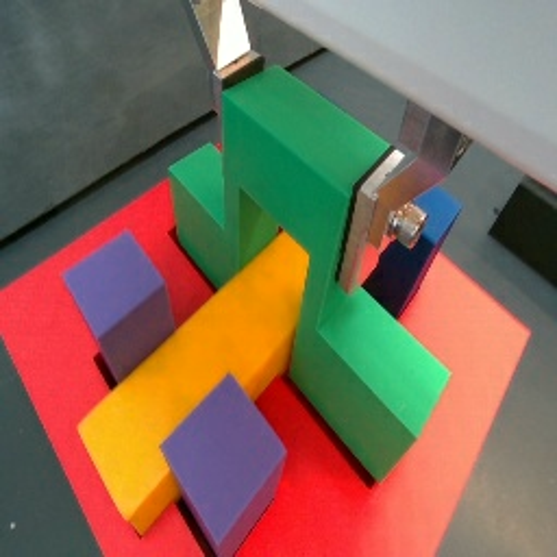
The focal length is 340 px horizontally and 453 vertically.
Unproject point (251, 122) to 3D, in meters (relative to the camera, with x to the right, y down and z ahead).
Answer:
(-0.008, -0.044, 0.126)

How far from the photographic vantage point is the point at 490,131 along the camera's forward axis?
62 mm

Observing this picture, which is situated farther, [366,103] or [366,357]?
[366,103]

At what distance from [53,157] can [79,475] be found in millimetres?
221

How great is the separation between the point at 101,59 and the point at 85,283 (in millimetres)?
237

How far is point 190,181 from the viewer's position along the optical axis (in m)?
0.191

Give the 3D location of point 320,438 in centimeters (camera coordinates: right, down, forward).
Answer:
(2.5, 5.9, 17.0)

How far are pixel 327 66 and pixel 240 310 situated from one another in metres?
0.373

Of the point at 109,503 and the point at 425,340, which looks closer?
the point at 109,503

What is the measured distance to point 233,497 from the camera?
0.105m

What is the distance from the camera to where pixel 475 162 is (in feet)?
1.240

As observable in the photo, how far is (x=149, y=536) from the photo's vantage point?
14.4 cm

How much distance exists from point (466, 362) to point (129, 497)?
182 millimetres

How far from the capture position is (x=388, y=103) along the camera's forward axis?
419mm

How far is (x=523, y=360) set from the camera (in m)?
0.263

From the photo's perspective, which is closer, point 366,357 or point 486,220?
point 366,357

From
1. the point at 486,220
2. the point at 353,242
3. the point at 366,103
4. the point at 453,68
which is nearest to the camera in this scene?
the point at 453,68

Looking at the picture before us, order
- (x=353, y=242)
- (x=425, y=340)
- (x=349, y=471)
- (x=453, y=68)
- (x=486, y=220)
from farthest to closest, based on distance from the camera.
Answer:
(x=486, y=220)
(x=425, y=340)
(x=349, y=471)
(x=353, y=242)
(x=453, y=68)

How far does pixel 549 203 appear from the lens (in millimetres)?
278

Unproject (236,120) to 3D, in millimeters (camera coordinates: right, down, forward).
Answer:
(-14, -47, 132)

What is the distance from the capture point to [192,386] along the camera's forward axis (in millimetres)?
147

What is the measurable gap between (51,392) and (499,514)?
264 millimetres

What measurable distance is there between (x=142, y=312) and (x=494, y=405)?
0.186 m
